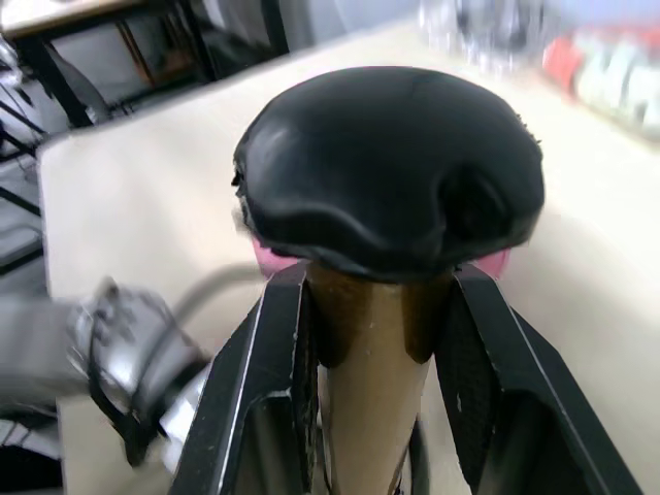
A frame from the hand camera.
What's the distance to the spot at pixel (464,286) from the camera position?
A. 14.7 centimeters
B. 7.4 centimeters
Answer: B. 7.4 centimeters
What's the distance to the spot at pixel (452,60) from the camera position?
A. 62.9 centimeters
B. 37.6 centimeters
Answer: A. 62.9 centimeters
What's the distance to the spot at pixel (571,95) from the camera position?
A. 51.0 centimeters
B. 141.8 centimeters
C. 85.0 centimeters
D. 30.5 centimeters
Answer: A. 51.0 centimeters
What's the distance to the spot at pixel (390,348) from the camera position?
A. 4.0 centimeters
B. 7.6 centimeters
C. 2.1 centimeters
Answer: B. 7.6 centimeters
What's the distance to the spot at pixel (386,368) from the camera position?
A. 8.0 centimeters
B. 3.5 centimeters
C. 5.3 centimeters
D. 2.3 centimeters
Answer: A. 8.0 centimeters
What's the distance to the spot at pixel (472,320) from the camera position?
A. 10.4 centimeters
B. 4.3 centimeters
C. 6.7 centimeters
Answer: C. 6.7 centimeters
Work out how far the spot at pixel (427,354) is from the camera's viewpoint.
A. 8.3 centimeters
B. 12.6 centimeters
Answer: A. 8.3 centimeters
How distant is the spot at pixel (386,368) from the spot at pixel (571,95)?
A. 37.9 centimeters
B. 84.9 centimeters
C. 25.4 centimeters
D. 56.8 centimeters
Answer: D. 56.8 centimeters
